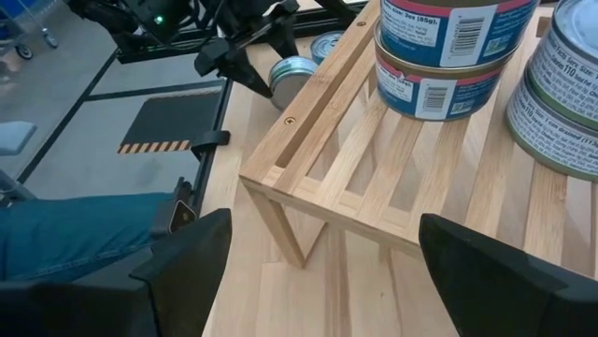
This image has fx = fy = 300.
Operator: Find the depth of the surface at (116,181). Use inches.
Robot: Estimated at 61.2 in.
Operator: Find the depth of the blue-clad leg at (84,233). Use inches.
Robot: Estimated at 21.8 in.
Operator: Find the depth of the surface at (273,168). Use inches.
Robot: Estimated at 7.9 in.
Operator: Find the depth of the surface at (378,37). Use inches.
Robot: Estimated at 7.5 in.
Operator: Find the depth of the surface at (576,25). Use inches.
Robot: Estimated at 5.4 in.
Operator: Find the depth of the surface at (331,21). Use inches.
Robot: Estimated at 23.3 in.
